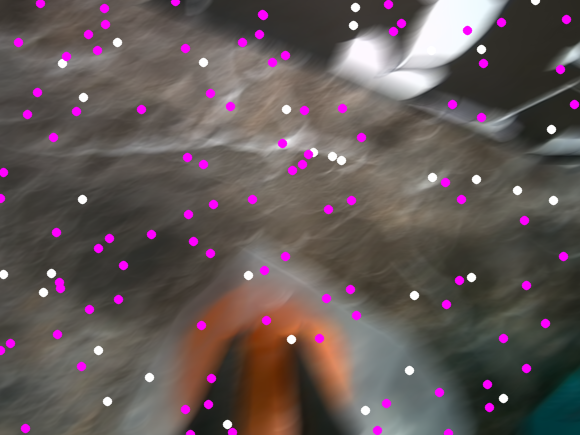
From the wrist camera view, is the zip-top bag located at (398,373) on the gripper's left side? No
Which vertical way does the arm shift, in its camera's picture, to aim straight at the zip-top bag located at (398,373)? Down
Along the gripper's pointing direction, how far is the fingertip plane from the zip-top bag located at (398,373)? 54 mm
